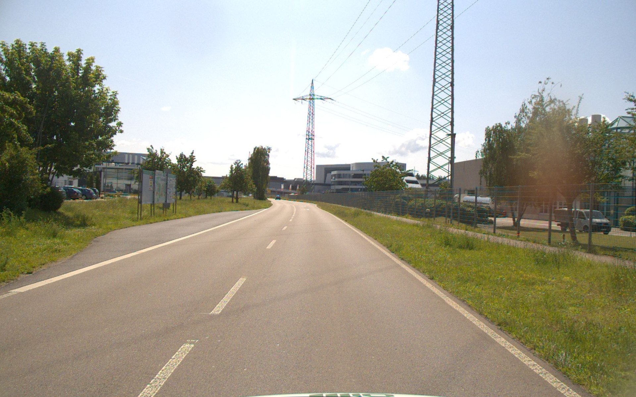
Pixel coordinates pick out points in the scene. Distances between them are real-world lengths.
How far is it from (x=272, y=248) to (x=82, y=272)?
6077 mm

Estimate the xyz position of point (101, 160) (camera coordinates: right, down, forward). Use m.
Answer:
(-10.70, -1.58, 25.76)

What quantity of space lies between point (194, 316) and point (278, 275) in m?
3.65

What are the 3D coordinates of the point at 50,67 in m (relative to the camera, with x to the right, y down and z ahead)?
(-11.19, -5.00, 21.91)

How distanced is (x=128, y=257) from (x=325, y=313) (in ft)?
24.6

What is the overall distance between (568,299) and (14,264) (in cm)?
1021

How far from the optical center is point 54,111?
2317cm

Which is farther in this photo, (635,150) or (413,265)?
(635,150)

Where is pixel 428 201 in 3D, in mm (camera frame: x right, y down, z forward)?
(7034, 399, 35839)

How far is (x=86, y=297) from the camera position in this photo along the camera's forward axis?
791 cm

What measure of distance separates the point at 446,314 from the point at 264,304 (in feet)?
8.17

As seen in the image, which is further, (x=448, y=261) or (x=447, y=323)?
(x=448, y=261)

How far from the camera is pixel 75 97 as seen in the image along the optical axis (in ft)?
74.2

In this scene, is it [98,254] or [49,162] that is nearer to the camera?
[98,254]

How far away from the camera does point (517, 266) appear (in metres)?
11.4

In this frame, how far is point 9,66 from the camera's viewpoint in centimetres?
2281

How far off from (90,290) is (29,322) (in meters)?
2.07

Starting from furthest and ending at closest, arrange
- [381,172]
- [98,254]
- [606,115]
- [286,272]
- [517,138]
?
[381,172]
[517,138]
[606,115]
[98,254]
[286,272]

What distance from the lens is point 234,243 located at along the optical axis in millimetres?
17109

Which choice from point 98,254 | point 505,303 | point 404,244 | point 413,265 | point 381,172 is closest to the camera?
point 505,303

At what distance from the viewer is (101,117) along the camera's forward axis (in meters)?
24.4

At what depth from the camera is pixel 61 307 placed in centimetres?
715

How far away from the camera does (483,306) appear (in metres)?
7.53
